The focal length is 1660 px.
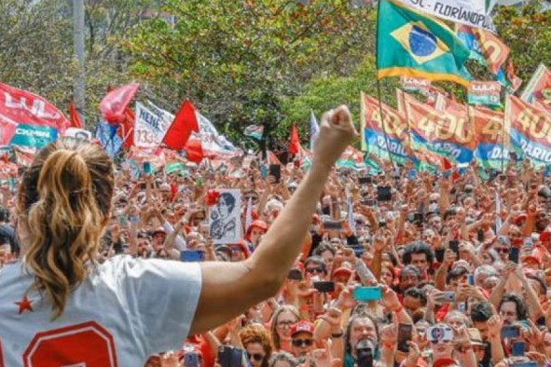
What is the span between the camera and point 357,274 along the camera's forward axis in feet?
37.5

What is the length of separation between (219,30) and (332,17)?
12.5ft

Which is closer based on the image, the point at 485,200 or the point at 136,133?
the point at 485,200

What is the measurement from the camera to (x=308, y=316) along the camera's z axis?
10.4m

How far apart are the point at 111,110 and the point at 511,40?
15.7m

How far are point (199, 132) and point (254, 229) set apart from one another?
37.3ft

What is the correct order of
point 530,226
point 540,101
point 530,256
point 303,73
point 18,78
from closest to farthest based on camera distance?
point 530,256 < point 530,226 < point 540,101 < point 18,78 < point 303,73

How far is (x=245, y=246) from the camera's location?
1312 cm

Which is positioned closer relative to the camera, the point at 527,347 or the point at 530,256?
the point at 527,347

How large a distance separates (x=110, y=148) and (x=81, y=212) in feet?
79.2

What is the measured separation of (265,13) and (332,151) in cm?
4382

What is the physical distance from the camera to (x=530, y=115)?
22434 millimetres

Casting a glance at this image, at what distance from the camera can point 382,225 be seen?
15.1m

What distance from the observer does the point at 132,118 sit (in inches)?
1134

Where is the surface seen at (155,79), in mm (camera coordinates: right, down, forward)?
(-3347, -2894, 46080)

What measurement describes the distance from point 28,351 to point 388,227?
11969 millimetres

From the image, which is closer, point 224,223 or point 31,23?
point 224,223

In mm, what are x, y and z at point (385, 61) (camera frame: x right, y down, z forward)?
(989, -1095, 14963)

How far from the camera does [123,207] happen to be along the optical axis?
753 inches

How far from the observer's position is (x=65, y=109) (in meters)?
39.6

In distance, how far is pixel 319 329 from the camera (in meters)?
8.44

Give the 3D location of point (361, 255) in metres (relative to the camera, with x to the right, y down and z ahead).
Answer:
(0.63, 0.53, 12.29)

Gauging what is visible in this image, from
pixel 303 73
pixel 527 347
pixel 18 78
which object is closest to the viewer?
pixel 527 347
